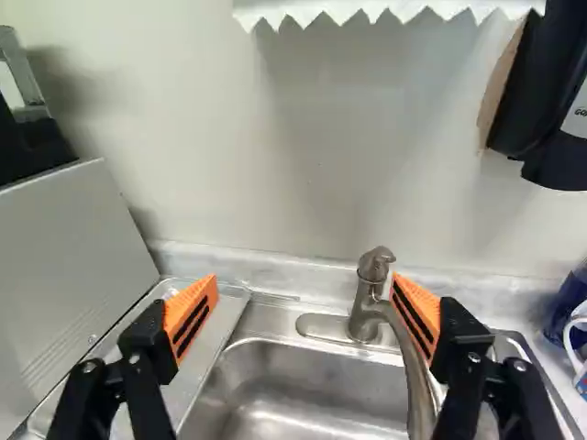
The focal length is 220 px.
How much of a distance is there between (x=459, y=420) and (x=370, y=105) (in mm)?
357

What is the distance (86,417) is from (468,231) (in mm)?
503

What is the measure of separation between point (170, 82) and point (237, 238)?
0.313m

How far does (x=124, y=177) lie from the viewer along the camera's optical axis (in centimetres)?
47.9

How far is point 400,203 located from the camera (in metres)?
0.392

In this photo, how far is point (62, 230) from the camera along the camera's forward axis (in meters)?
0.328

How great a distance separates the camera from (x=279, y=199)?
434 mm

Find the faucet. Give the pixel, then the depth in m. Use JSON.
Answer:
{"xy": [367, 312], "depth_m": 0.348}

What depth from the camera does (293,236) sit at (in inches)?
18.68

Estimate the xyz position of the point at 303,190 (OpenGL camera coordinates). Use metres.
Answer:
(0.002, 0.075, -0.415)

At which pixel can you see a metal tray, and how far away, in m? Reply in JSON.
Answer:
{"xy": [206, 353], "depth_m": 0.402}

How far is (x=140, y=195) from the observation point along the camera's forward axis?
496 mm

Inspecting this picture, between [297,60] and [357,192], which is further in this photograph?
[357,192]

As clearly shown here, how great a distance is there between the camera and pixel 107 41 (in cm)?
33.9

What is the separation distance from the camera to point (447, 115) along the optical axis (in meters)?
0.312

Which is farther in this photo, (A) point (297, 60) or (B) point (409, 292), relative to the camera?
(A) point (297, 60)

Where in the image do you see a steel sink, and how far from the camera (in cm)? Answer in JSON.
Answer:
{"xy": [312, 367], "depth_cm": 42.7}

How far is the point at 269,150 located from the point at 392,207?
0.245 m

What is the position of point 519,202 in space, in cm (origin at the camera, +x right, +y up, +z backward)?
(35.6, 4.5, -35.1)

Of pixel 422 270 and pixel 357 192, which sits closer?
pixel 357 192
